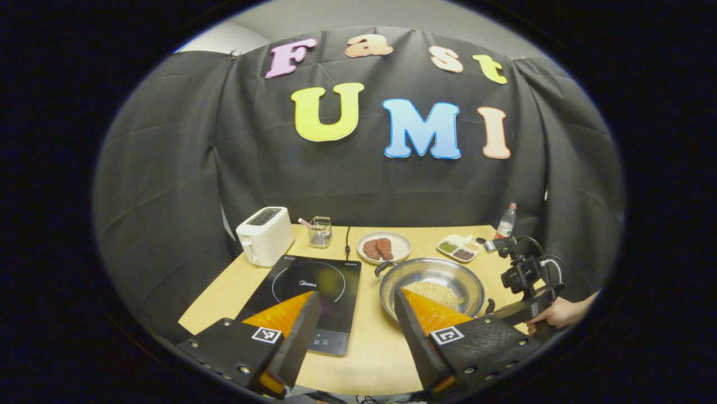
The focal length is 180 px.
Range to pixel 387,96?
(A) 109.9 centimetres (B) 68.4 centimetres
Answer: (B) 68.4 centimetres
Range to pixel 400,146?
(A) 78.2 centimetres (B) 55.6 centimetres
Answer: (A) 78.2 centimetres
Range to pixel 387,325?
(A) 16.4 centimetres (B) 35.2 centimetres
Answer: (B) 35.2 centimetres
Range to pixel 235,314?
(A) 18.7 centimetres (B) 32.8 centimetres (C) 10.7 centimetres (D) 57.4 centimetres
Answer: (B) 32.8 centimetres
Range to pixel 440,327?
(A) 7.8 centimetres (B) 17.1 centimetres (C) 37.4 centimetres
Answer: (A) 7.8 centimetres
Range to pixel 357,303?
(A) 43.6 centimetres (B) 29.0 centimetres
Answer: (A) 43.6 centimetres
